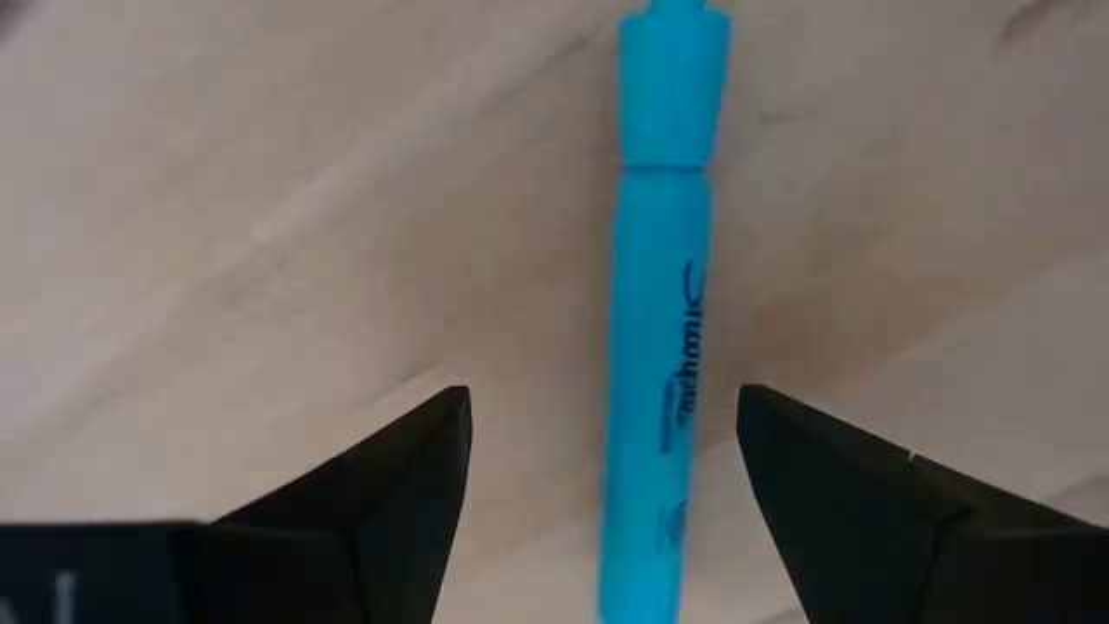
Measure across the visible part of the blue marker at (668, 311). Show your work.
Real span ≈ 1.7 cm
Endpoints: (612, 310), (702, 313)
Apparent span = √((702 - 612)² + (313 - 310)²) = 90 px
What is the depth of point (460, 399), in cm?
9.8
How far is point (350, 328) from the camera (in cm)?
12.7
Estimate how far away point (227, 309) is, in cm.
12.9
